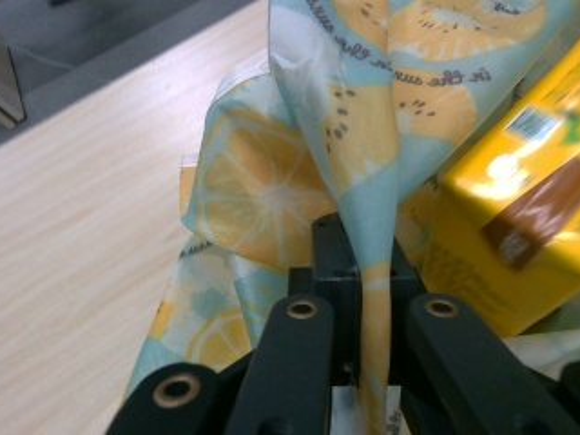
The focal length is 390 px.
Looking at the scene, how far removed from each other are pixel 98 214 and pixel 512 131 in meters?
0.252

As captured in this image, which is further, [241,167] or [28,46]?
[28,46]

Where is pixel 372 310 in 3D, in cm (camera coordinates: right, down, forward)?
(1.6, 1.8, 7.7)

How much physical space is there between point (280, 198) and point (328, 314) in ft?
0.220

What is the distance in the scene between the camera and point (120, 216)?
0.264m

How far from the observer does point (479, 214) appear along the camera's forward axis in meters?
0.097

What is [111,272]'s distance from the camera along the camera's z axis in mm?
244

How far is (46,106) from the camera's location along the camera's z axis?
1.539 m

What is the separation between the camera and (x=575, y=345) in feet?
0.399

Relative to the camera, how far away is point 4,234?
0.919ft

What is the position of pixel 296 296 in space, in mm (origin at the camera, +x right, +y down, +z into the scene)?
(1, 15, 76)

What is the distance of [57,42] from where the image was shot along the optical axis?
68.45 inches

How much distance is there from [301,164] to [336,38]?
0.133 ft

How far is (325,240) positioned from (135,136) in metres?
0.246

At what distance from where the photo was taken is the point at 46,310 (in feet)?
0.794

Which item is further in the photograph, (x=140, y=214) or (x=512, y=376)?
(x=140, y=214)

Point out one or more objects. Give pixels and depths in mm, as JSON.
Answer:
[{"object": "bag", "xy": [367, 107], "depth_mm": 80}, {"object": "yellow box", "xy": [566, 173], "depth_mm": 91}]

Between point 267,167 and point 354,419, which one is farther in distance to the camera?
point 267,167
